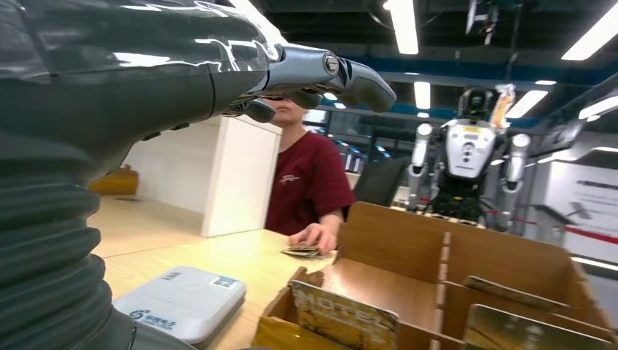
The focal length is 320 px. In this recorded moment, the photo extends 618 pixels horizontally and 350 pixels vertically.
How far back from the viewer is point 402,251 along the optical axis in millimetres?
296

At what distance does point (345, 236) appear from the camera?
316 mm

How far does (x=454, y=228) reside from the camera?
0.282 m

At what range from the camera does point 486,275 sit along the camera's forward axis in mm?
270

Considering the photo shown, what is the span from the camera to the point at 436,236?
286 mm

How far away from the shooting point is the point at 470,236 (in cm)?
27.6

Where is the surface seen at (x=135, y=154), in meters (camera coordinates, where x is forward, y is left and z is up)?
(0.897, 0.504, 0.068)

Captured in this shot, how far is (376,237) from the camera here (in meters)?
0.306

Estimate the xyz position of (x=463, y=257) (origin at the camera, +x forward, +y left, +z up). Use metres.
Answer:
(0.277, -0.136, -0.070)

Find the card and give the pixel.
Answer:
[302,253]

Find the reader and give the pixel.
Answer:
(181,302)

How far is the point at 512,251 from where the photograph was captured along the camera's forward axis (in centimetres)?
26.3

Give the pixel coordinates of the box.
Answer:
(437, 292)
